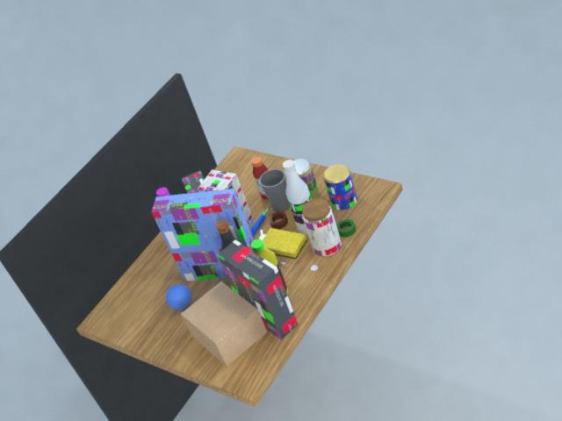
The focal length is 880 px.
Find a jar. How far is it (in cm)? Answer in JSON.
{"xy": [321, 227], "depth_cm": 222.5}
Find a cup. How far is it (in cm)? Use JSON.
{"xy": [275, 189], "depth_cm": 239.7}
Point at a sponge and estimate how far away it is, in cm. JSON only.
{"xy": [284, 243], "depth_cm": 234.1}
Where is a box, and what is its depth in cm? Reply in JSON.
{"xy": [199, 230], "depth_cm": 221.8}
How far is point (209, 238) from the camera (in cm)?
223.4
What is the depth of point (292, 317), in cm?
213.3
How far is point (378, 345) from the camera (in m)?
3.019
